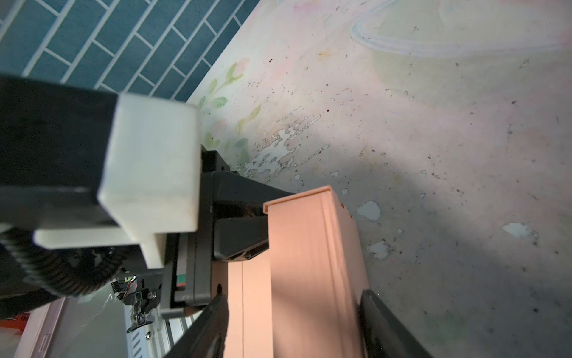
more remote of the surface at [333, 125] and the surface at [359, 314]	the surface at [333, 125]
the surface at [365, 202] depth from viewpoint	0.204 m
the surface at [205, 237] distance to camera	0.115 m
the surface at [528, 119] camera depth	0.162 m
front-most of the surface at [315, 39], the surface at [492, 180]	the surface at [492, 180]
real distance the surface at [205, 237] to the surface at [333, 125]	0.199 m
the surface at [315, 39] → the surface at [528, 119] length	0.278 m
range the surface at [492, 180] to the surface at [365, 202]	0.098 m
